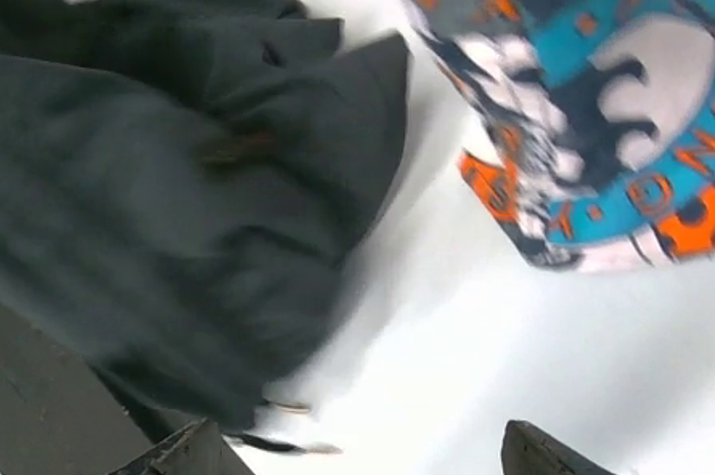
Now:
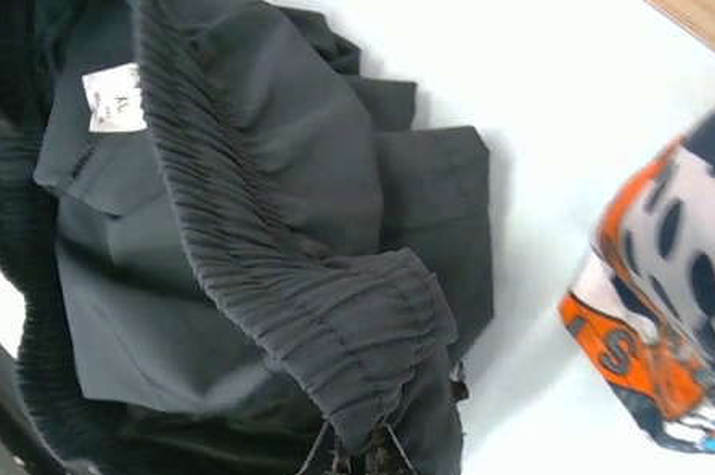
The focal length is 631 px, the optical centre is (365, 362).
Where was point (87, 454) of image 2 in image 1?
hidden
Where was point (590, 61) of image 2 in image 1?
out of view
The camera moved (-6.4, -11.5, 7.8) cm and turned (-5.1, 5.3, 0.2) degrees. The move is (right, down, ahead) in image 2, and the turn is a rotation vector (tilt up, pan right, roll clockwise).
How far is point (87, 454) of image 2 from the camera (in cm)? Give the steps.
In image 1: hidden, so can't triangulate
Depth ≈ 26.4 cm
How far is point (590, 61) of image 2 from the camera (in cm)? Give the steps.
In image 1: out of view, so can't triangulate
Depth ≈ 26.4 cm
